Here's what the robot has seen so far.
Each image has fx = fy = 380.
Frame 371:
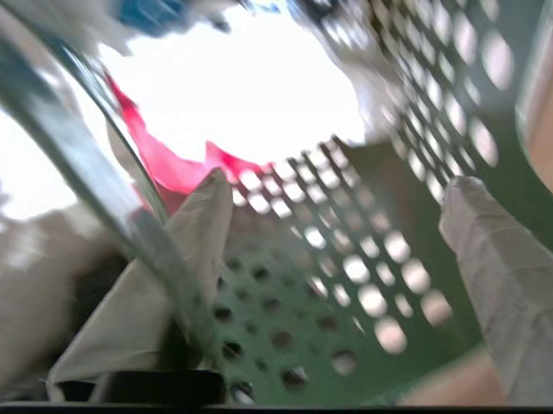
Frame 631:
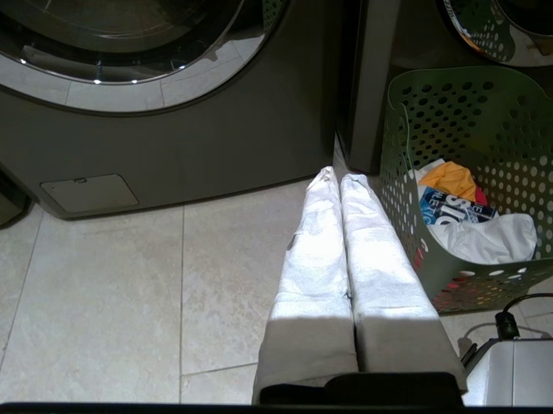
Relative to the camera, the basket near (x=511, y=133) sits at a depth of 27.5 inches.
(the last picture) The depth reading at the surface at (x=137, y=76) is 24.3 inches.
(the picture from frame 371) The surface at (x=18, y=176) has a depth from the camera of 15.8 inches.
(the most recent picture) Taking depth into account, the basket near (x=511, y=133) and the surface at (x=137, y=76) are 27.2 inches apart.
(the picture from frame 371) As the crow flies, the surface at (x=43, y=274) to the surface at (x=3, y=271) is 1.4 inches.
